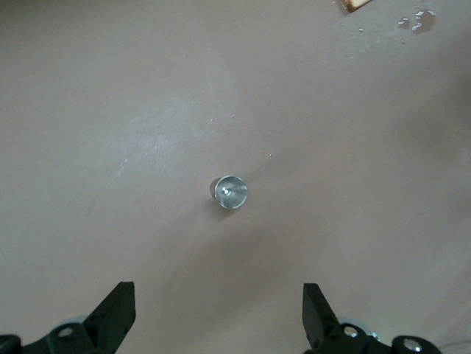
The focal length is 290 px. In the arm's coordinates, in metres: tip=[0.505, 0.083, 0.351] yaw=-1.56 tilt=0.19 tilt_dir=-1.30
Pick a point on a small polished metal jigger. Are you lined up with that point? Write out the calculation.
Small polished metal jigger: at (230, 193)
Spot straight below the gripper: (196, 207)
Offset right in the picture: about 0.046 m
Offset up in the picture: about 0.032 m
Picture right, in the arm's axes = (cos(yaw), sin(yaw)) = (cos(-1.56), sin(-1.56)) = (0.011, -1.000)
Picture up, in the arm's axes = (-sin(yaw), cos(yaw)) = (1.000, 0.011)
Move = offset right * picture right + offset up * picture up = 0.046 * (0.011, -1.000) + 0.032 * (1.000, 0.011) = (0.033, -0.046) m
Target = tip + move = (0.505, 0.083) + (0.033, -0.046) = (0.538, 0.037) m
Length of the move = sqrt(0.033^2 + (-0.046)^2) = 0.057 m
Lined up (within 0.02 m)? 0.057 >= 0.02, so no
